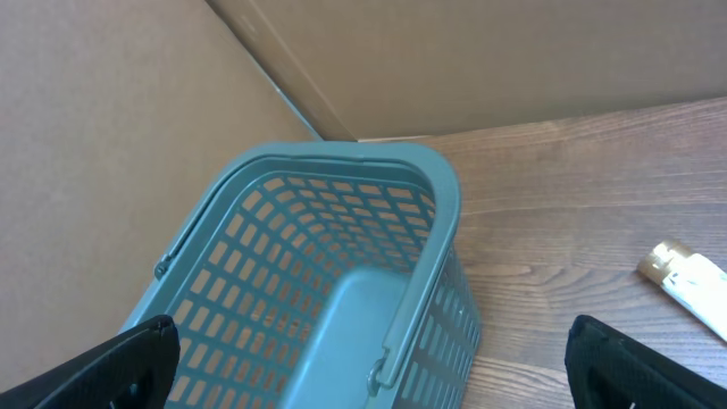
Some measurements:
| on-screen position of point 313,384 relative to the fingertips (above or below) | Below. |
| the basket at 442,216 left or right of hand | Right. |
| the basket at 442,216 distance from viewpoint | 9.8 inches. |
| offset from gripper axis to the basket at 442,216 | Right by 2.1 inches, then down by 1.7 inches. |
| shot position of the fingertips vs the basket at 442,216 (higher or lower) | Lower. |
